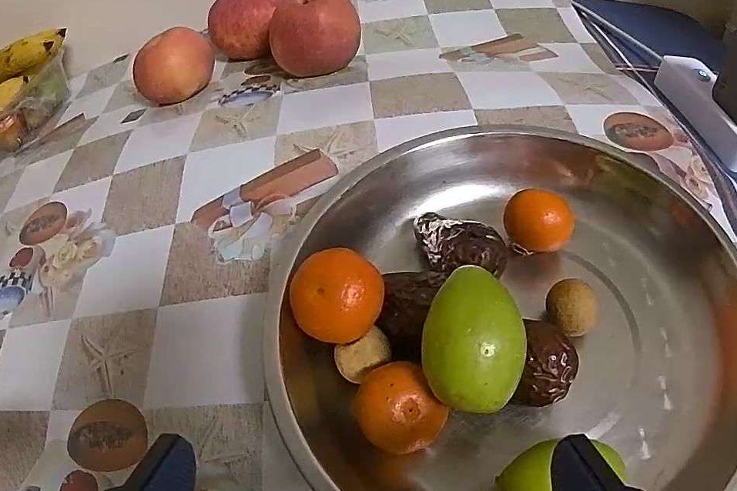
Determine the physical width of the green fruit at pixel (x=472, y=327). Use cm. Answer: Somewhere near 3.7 cm.
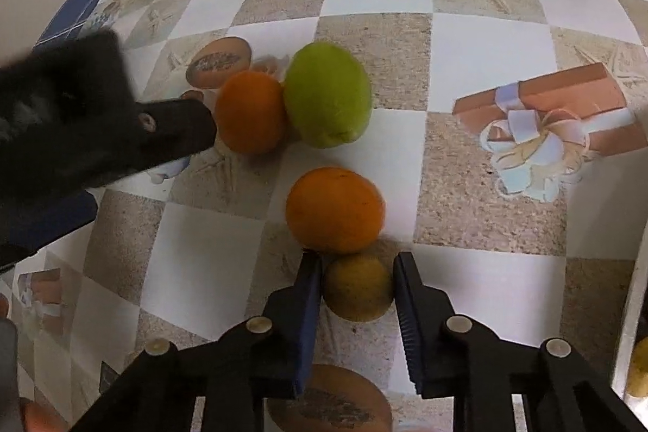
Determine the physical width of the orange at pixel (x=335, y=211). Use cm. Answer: Somewhere near 3.5 cm.
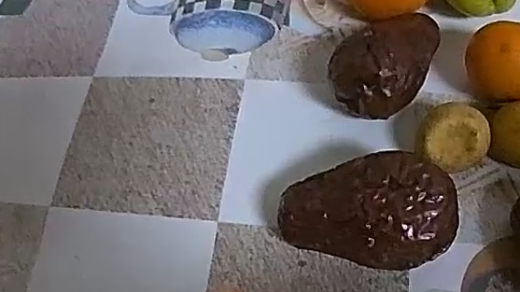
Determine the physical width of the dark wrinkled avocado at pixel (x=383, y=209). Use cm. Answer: Somewhere near 3.4 cm.
